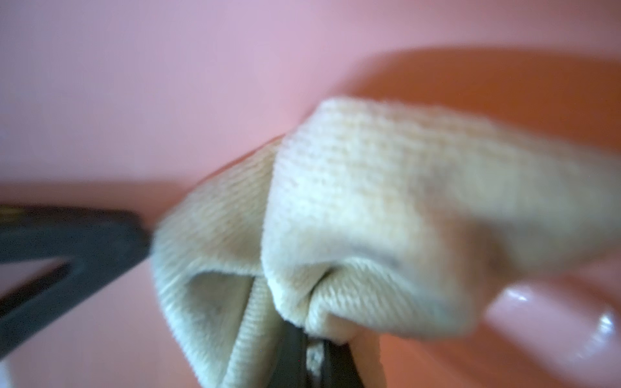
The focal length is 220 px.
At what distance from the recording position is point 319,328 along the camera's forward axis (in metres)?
0.075

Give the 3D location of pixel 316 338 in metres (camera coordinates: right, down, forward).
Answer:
(0.001, 0.049, 0.078)

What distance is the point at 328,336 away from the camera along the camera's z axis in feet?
0.247

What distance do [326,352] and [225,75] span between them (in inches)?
3.28

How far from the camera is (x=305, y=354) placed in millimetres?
71

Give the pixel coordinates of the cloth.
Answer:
[369,201]

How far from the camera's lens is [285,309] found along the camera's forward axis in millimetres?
84

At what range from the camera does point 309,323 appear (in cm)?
7.8

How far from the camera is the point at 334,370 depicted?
69 millimetres

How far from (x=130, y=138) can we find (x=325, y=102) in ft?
0.161

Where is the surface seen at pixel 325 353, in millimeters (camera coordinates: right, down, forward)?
(4, 51, 74)

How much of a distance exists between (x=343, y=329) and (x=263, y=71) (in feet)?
0.255

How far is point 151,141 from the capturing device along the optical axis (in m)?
0.055

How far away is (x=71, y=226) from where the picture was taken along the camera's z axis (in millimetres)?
57
